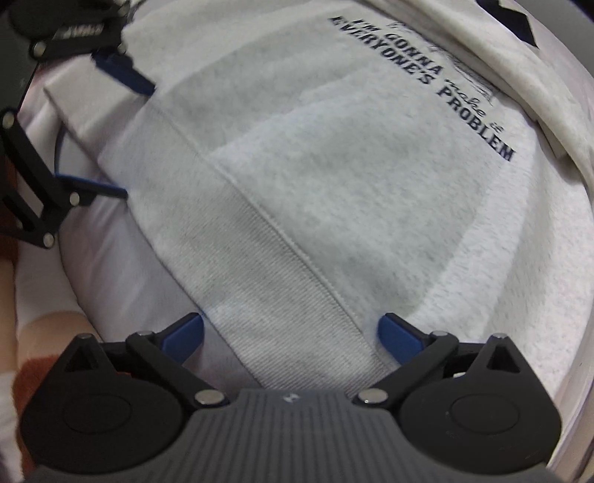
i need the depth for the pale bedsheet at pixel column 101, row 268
Approximately 15.9 cm
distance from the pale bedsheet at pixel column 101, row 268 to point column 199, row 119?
Approximately 12.2 cm
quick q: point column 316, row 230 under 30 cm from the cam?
Yes
